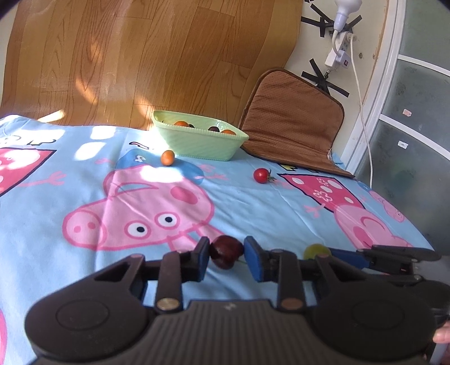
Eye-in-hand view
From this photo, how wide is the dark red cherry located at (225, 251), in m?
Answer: 0.022
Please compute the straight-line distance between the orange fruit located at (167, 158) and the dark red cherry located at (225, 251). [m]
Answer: 0.194
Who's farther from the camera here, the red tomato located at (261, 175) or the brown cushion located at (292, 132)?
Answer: brown cushion
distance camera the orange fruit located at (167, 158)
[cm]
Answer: 29.1
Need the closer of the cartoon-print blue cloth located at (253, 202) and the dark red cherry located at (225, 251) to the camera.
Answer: dark red cherry
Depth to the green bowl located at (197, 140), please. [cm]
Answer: 33.3
